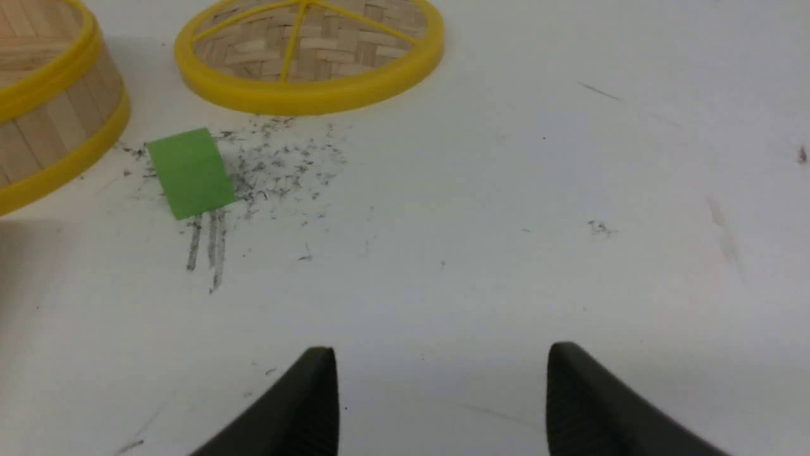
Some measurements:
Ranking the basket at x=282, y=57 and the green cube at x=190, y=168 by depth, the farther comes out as the basket.
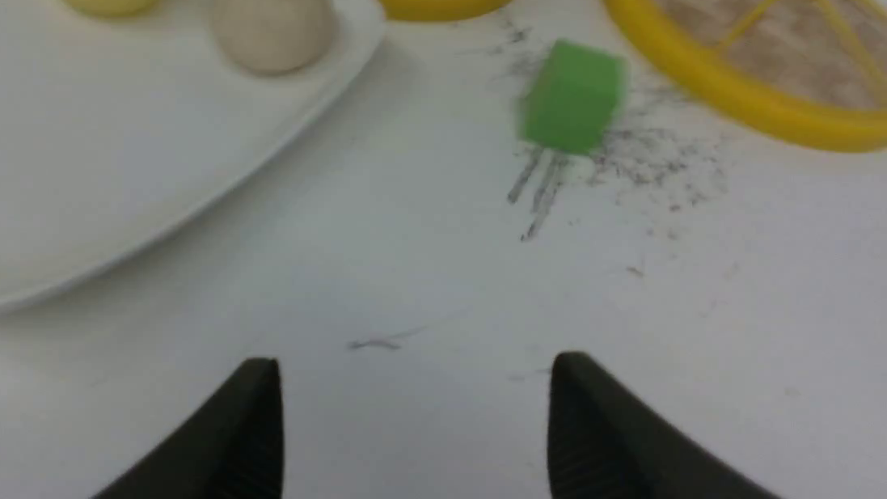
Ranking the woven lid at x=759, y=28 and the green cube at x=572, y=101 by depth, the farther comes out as the woven lid.
